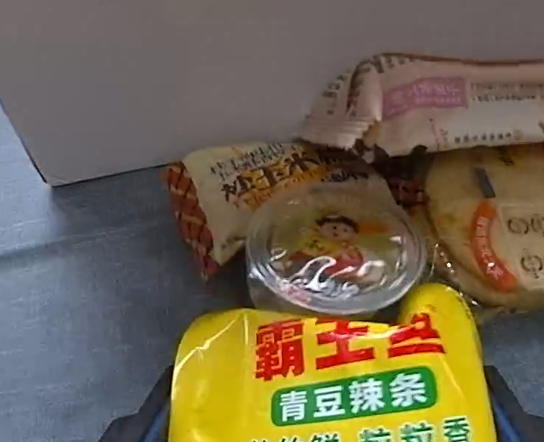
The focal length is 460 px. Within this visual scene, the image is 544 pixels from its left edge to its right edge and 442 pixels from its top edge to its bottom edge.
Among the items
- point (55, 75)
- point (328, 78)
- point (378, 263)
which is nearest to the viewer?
point (378, 263)

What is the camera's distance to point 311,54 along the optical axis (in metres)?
0.146

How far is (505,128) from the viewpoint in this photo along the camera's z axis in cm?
11.7

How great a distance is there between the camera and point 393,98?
0.119 m

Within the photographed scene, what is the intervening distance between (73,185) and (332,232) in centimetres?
11.6

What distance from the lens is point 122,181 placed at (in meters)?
0.177

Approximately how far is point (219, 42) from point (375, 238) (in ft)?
0.260

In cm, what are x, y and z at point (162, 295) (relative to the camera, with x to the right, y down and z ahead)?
(-3.7, 2.4, 14.7)

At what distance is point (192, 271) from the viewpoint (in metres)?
0.151

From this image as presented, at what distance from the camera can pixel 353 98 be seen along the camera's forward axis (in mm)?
127

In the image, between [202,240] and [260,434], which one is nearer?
[260,434]

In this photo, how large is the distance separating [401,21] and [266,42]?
4.6 cm

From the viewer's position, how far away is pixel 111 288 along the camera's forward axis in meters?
0.150

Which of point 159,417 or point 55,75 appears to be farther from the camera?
point 55,75

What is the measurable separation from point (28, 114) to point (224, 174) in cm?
7.7

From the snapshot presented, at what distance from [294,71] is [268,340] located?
9.3 cm

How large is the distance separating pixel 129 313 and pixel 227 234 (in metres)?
0.045

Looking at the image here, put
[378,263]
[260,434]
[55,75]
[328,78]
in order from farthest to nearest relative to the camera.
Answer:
[328,78]
[55,75]
[378,263]
[260,434]

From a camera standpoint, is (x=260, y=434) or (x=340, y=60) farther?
(x=340, y=60)

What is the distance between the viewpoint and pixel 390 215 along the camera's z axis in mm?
123

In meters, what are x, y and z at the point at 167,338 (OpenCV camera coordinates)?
(-0.034, 0.036, 0.138)

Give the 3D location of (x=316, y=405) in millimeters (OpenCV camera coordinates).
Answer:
(9, 40, 91)

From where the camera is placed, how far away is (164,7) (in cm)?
12.4
